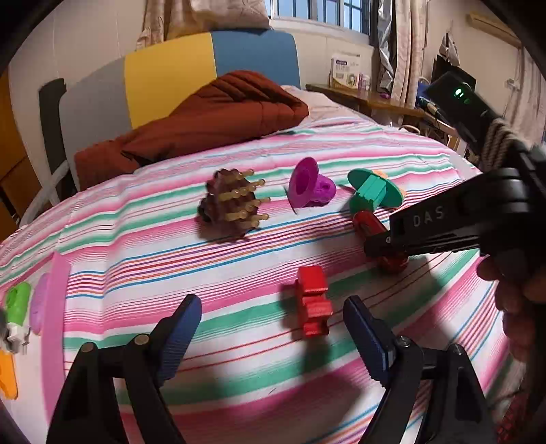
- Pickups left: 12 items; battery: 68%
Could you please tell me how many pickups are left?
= There are 12 items left to pick up.
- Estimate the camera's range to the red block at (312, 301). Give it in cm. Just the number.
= 12.2
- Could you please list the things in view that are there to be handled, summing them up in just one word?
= Toys
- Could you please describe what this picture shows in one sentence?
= A black gripper reaches over a bed with a striped sheet, where several small colourful toys are scattered near a pink bin, and a person's hand is visible at the right.
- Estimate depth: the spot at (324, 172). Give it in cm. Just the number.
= 28.5
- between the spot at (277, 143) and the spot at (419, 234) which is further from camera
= spot at (277, 143)
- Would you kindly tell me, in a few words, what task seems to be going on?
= Picking up small toys
